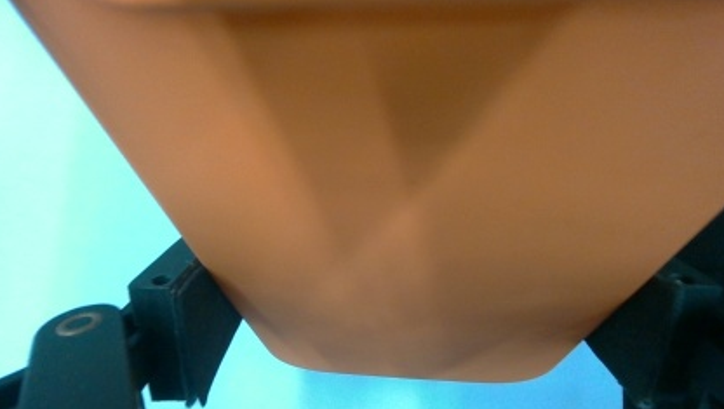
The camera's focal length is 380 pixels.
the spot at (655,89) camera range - 1.4 inches
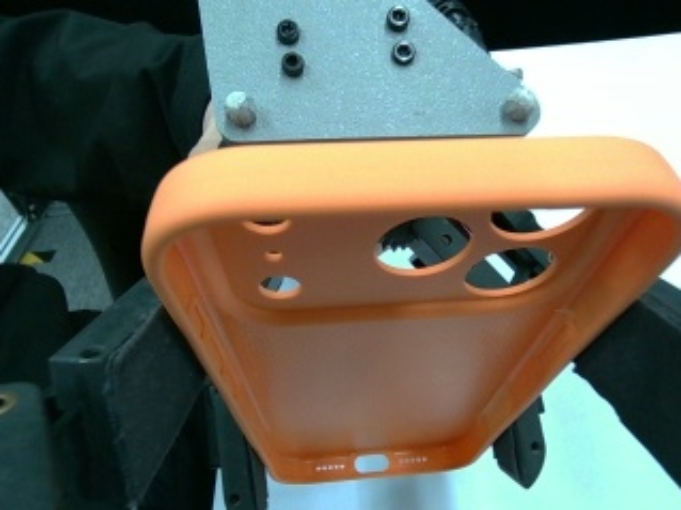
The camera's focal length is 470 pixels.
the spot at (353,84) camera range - 3.6 inches
